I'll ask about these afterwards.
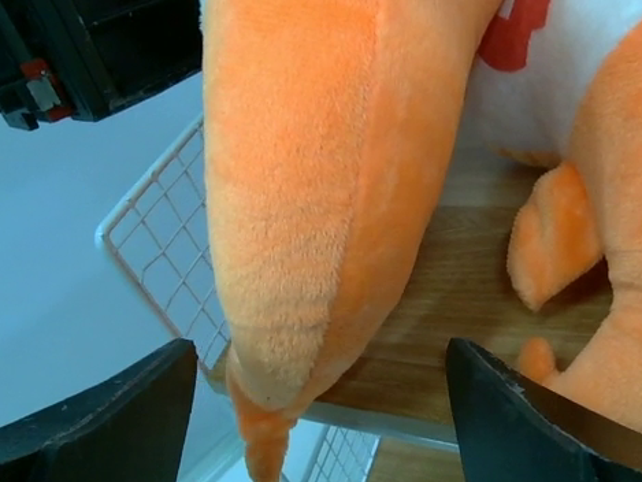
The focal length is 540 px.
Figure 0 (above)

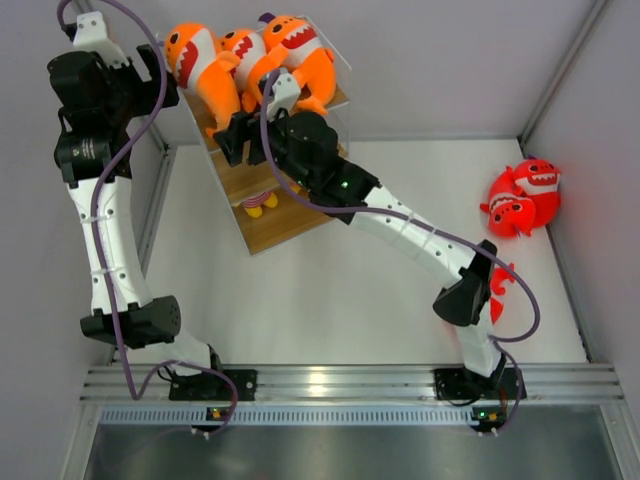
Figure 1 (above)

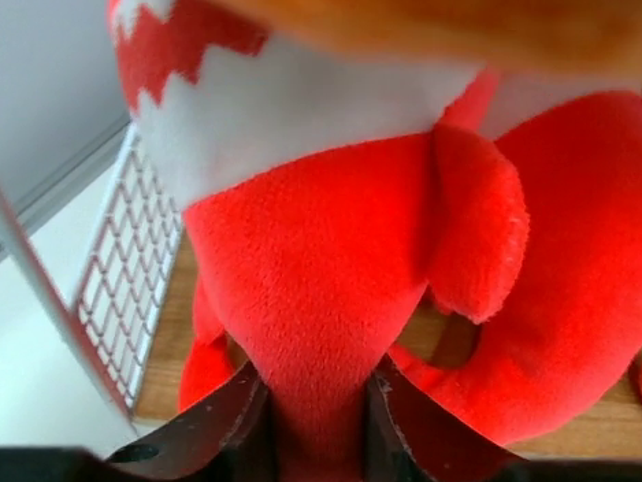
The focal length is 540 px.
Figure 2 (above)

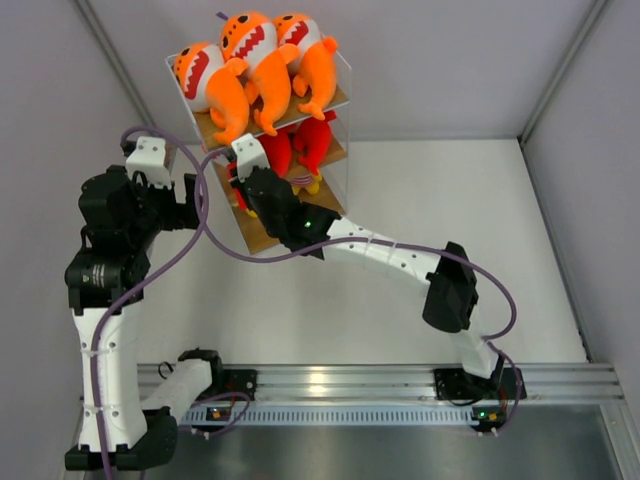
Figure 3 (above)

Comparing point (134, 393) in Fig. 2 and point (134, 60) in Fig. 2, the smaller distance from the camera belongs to point (134, 60) in Fig. 2.
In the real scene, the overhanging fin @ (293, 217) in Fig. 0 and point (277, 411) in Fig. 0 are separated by 5.5 centimetres, point to point.
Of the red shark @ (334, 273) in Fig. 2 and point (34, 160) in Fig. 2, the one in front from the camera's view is the red shark @ (334, 273) in Fig. 2.
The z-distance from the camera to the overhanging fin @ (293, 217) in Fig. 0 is 11.0 centimetres.
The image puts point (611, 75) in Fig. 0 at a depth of 12.4 centimetres.
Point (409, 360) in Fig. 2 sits 18.2 centimetres from the camera.
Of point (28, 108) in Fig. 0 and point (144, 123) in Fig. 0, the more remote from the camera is point (144, 123) in Fig. 0.
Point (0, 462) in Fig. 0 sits 6.4 centimetres from the camera.
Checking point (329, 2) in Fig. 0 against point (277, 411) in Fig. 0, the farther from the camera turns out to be point (277, 411) in Fig. 0.
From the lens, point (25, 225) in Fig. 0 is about 48.0 centimetres away.
